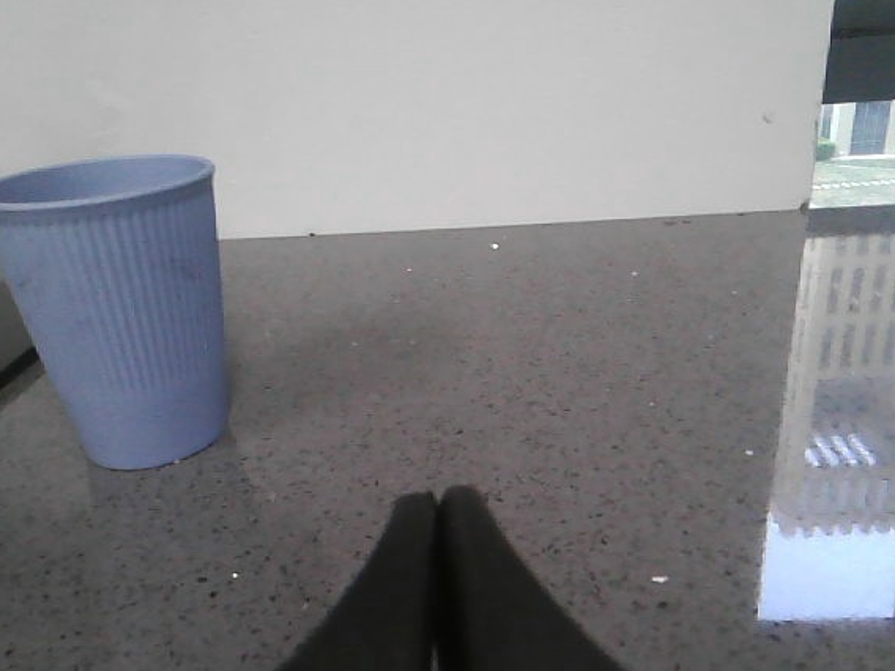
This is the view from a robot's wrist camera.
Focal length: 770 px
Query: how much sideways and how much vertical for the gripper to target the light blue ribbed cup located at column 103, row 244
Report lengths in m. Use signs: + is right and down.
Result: -0.109, -0.011
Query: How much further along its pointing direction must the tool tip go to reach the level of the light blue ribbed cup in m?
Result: 0.149
